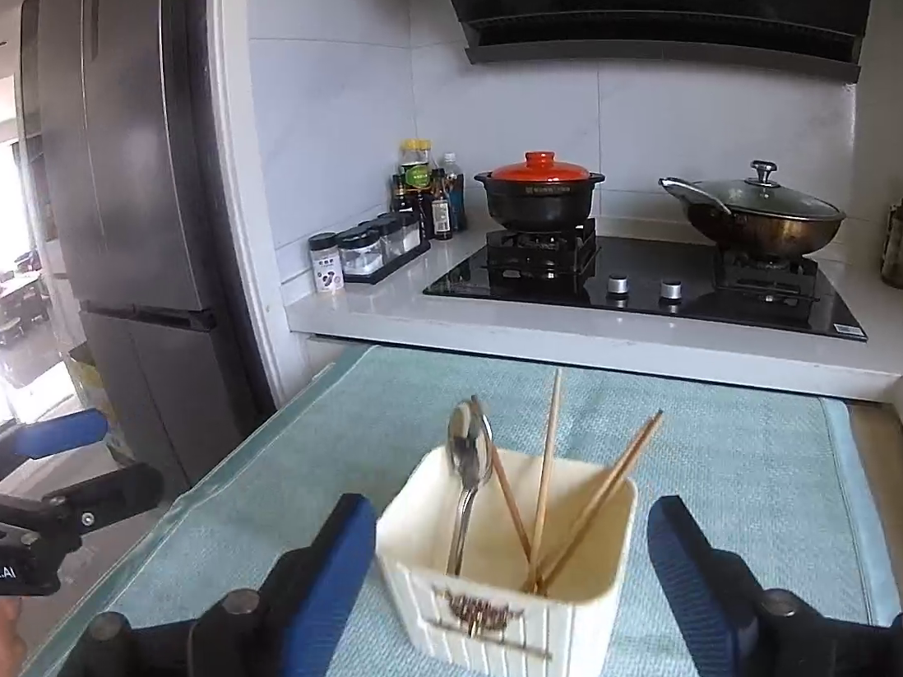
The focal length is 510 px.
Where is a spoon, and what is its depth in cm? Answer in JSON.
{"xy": [465, 443], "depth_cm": 36.6}
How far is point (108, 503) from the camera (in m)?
0.136
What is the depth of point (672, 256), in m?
1.017
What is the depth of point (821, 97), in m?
0.867
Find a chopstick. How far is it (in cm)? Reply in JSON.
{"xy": [638, 443], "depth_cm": 35.9}
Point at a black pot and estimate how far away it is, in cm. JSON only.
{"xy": [519, 206], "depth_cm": 90.5}
